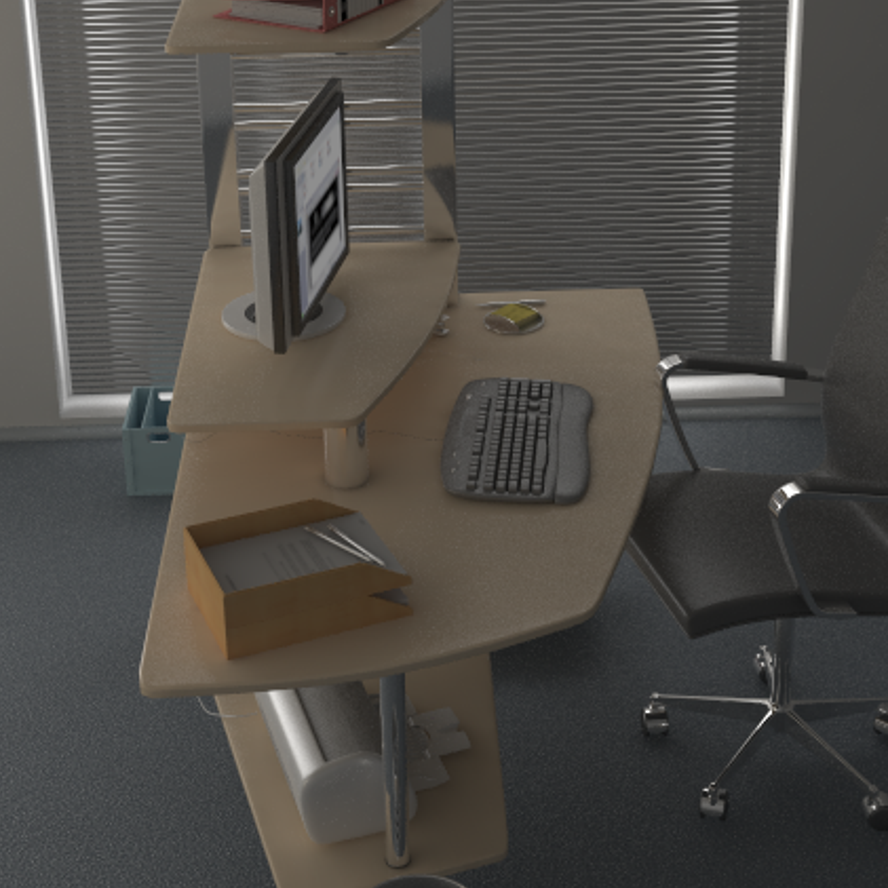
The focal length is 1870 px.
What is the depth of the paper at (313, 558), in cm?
300.6
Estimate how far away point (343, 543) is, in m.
3.039
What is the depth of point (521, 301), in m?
4.112
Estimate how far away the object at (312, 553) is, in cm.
300.0
